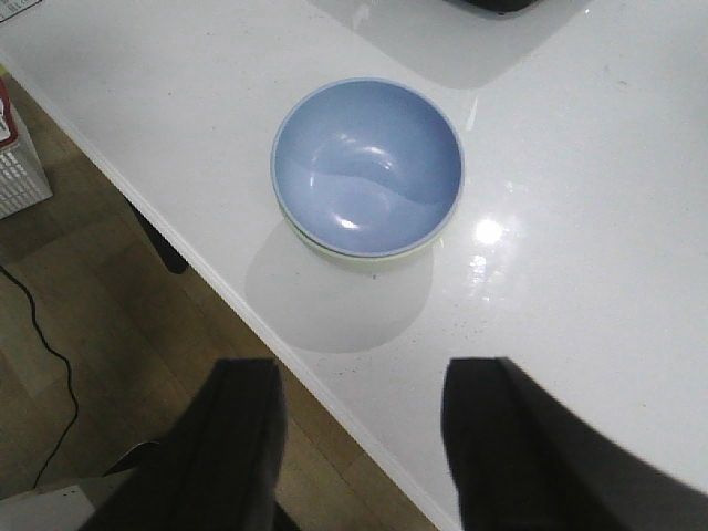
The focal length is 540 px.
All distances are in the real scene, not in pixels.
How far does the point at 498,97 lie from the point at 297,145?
0.213 metres

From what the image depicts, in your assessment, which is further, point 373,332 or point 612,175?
point 612,175

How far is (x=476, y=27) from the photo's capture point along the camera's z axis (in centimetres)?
55.1

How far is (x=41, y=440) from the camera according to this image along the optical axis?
1.114 metres

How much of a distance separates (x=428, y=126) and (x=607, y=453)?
0.347 meters

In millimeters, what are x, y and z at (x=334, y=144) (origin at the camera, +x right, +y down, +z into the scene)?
(-12, -86, 430)

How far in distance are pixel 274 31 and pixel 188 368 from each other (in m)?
0.839

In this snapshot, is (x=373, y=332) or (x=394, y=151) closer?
(x=373, y=332)

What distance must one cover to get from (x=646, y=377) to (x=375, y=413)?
187mm

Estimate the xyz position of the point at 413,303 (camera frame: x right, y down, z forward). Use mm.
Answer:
(47, 38, 404)

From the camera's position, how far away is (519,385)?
99mm

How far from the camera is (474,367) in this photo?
108 mm

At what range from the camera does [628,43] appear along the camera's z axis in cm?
53.7

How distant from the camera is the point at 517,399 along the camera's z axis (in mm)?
97

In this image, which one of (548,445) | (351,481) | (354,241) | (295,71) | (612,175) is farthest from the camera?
(351,481)

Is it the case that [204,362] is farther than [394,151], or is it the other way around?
[204,362]

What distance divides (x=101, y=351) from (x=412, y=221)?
1.020 meters

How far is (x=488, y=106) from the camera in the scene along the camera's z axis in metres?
0.499

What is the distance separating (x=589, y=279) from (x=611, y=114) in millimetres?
174

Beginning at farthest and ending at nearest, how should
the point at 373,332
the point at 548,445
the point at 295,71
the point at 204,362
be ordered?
the point at 204,362, the point at 295,71, the point at 373,332, the point at 548,445

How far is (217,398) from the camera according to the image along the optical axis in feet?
0.318

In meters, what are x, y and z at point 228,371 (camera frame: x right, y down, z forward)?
(-0.023, 0.023, 0.105)

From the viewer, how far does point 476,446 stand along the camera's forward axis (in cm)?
9.0
